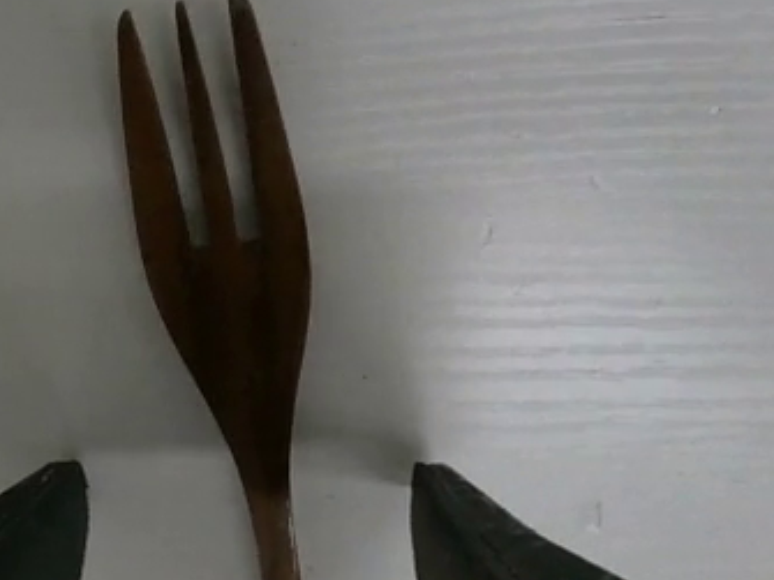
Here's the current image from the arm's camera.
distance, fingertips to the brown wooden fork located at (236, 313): 3.1 cm
